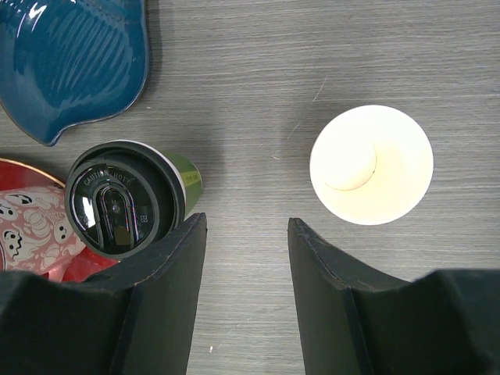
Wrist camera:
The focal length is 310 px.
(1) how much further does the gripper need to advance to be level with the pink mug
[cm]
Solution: around 4.6 cm
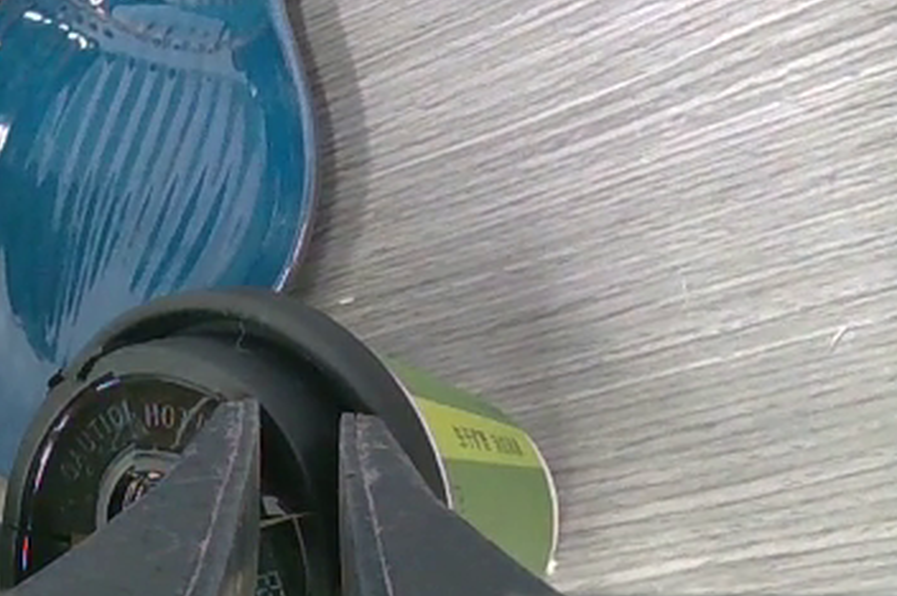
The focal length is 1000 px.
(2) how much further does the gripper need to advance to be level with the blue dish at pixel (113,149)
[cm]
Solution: around 16.2 cm
